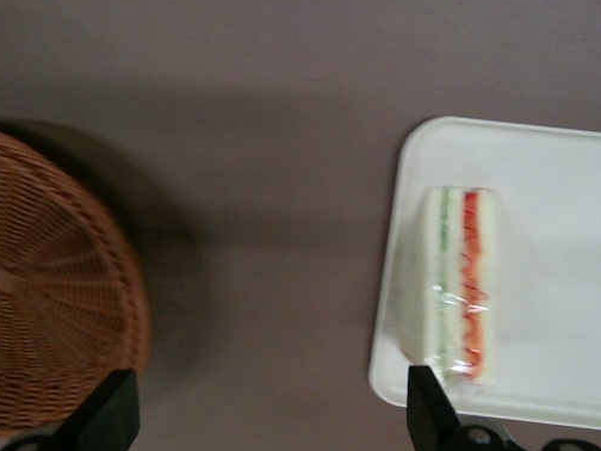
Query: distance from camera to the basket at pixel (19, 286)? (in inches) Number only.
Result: 16.8
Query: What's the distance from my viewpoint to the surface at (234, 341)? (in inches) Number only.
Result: 17.2
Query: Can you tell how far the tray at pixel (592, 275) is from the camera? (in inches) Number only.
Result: 14.2
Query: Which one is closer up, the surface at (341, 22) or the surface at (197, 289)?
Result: surface at (341, 22)
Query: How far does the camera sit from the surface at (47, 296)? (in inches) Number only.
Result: 16.8
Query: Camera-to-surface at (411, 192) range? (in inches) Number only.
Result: 14.0
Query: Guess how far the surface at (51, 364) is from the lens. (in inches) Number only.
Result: 17.9
